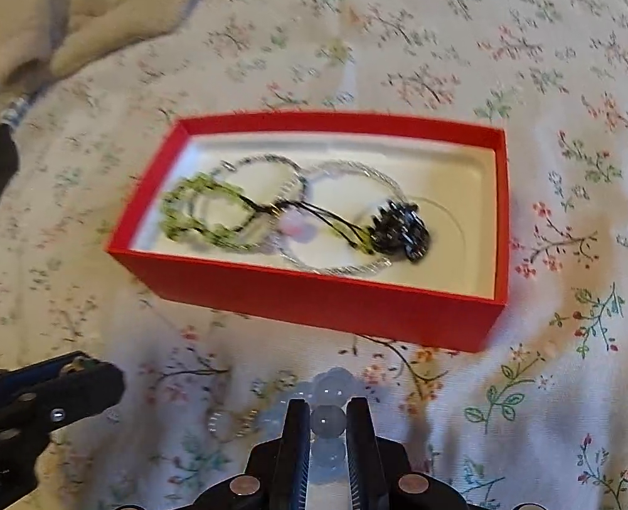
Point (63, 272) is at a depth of 25.8 cm.
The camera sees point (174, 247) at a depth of 18.5 cm.
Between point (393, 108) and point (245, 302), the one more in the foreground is point (245, 302).
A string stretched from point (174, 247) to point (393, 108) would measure 17.3 cm.
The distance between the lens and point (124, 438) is 17.5 cm.
